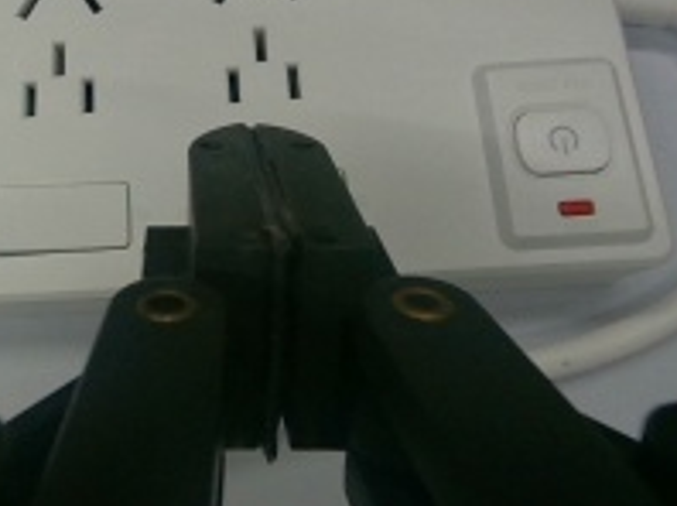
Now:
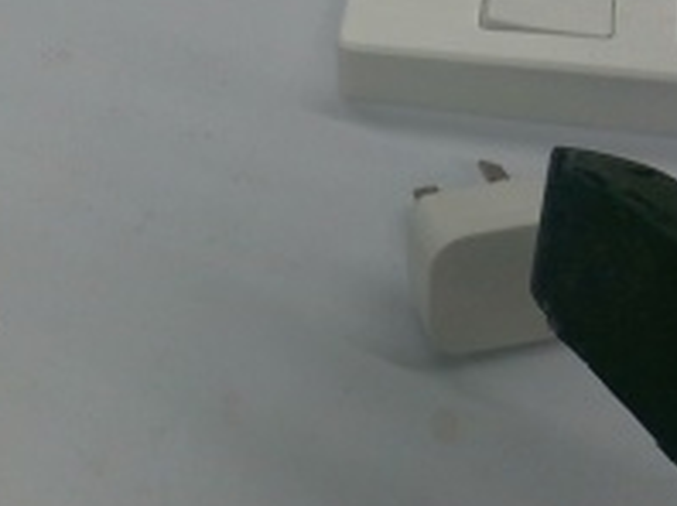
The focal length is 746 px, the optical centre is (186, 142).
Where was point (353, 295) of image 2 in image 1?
out of view
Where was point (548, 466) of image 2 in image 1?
out of view
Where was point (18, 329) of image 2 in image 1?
out of view
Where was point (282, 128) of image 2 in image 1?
out of view
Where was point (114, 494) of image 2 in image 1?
out of view
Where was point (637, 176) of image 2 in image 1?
on the gripper
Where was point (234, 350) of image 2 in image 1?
out of view
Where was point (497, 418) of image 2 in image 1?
out of view
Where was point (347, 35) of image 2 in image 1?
out of view
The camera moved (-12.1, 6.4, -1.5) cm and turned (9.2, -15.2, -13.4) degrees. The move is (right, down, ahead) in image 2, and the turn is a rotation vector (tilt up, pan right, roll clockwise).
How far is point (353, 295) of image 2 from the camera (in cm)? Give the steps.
In image 1: out of view, so can't triangulate
Depth by eye ~ 18.1 cm
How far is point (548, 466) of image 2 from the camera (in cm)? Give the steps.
In image 1: out of view, so can't triangulate
Depth by eye ~ 15.4 cm
